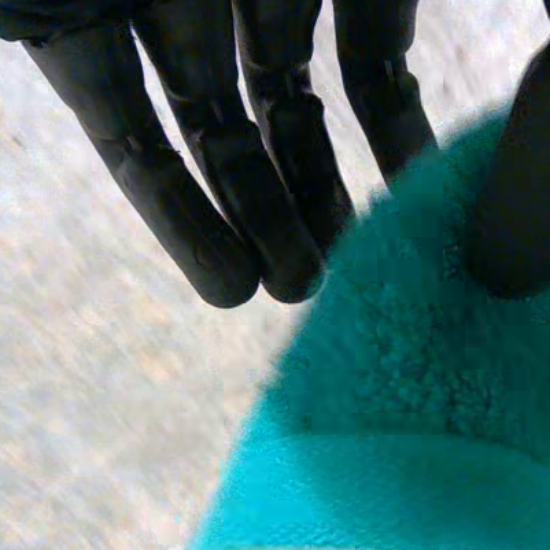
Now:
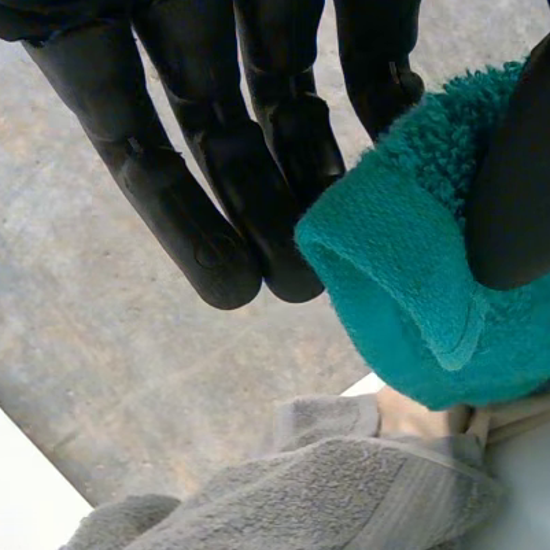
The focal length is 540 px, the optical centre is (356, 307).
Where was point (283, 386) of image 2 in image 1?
[218, 442]
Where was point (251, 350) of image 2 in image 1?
[180, 415]
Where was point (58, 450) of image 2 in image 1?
out of view
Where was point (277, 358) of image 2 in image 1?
[209, 418]
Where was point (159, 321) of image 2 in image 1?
[73, 403]
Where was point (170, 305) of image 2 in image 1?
[82, 384]
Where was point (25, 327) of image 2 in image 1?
out of view
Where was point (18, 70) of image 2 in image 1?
out of view
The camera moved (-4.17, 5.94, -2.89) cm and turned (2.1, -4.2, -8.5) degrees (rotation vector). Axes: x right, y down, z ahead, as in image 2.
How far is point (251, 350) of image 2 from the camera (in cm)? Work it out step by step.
In image 1: (180, 415)
Lens distortion: small
Without the rotation = (180, 415) rotated by (-2.1, 4.2, 8.5) degrees = (207, 409)
Parallax in y = 409 - 350 = 59 px
Pixels from centre = 409 - 307 = 102 px
Depth = (focal length * move down - pixels from centre * move ahead) / parallax = (540 * 5.94 - 102 * (-2.89)) / 59 = (3207.6 - (-294.78)) / 59 = 3502.38 / 59 = 59.4 cm
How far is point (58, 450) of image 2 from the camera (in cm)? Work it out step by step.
In image 1: out of view, so can't triangulate
Depth by eye ≈ 57.0 cm
